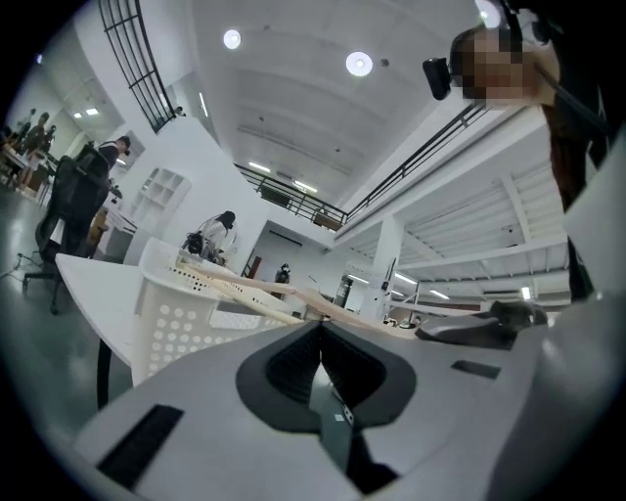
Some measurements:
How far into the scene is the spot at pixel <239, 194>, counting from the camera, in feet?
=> Approximately 8.0 feet
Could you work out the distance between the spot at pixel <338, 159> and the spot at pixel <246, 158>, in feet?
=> Approximately 14.8 feet
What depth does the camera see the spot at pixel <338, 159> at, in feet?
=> Approximately 16.4 feet
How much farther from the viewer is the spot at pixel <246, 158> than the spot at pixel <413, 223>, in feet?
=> Approximately 12.6 feet
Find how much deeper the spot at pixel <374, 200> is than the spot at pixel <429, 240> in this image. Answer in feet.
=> Approximately 2.8 feet
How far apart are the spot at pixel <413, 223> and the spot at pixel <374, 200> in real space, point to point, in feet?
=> Approximately 4.3 feet
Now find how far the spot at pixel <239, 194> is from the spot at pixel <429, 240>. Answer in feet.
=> Approximately 12.4 feet
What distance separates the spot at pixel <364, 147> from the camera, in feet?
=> Approximately 13.6 feet
